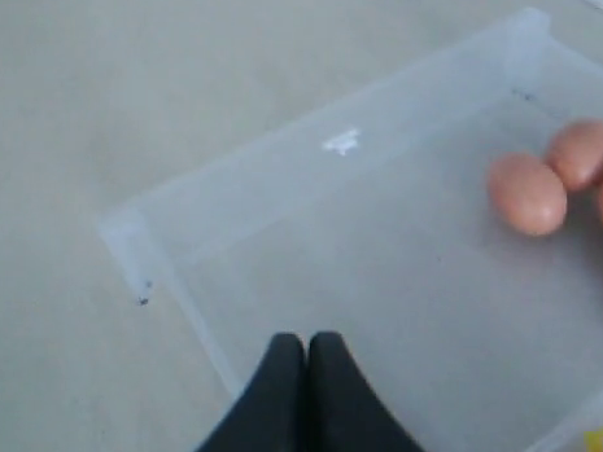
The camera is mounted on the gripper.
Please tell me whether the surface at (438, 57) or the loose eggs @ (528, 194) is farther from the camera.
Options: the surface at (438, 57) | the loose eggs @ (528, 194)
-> the surface at (438, 57)
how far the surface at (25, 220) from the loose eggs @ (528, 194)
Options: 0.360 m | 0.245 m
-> 0.360 m
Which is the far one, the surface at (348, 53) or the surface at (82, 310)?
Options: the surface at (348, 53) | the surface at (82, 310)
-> the surface at (348, 53)
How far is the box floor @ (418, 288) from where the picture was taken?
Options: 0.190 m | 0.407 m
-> 0.407 m
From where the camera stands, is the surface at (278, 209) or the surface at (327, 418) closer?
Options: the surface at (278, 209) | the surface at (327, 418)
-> the surface at (327, 418)
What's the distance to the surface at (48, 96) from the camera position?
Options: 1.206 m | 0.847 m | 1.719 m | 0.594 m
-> 0.594 m
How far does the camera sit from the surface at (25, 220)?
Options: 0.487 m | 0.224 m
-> 0.487 m
